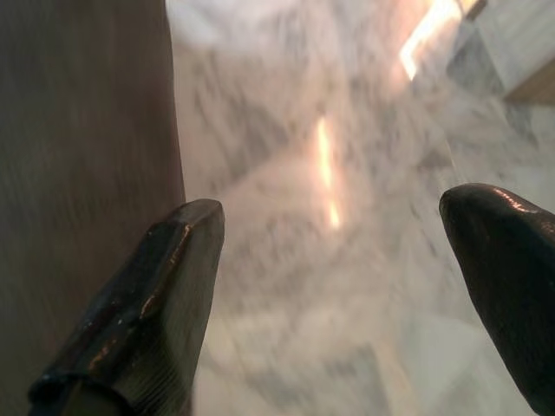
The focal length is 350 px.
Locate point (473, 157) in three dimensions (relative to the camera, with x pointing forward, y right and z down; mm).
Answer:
(864, 484, -111)

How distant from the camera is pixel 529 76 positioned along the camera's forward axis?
3.313 feet

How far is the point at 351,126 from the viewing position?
82.4 cm

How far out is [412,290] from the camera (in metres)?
0.80

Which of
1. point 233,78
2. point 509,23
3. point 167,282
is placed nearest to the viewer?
point 167,282

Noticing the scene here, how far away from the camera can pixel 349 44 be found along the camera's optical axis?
890 mm

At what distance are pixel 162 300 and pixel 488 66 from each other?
121.0 cm

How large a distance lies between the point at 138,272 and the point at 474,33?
49.63 inches

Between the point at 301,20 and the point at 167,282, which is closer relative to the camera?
the point at 167,282

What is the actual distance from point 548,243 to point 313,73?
0.84 meters

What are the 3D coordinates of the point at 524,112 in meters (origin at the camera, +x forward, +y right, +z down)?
(0.977, 0.688, -0.251)

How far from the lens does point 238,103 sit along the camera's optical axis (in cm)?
80.1

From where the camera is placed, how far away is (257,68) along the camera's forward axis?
82.4 cm

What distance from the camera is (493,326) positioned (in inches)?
3.07

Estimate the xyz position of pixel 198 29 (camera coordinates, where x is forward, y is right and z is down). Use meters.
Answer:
(0.817, -0.186, -0.404)

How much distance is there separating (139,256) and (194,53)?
0.84 metres

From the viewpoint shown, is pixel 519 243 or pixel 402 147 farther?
pixel 402 147

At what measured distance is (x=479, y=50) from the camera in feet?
3.36

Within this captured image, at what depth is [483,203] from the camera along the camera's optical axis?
0.08 meters

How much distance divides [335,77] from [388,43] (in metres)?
0.20

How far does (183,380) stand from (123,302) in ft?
0.08

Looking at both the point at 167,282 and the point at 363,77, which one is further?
the point at 363,77

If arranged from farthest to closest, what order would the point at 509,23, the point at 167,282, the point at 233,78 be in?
the point at 509,23, the point at 233,78, the point at 167,282
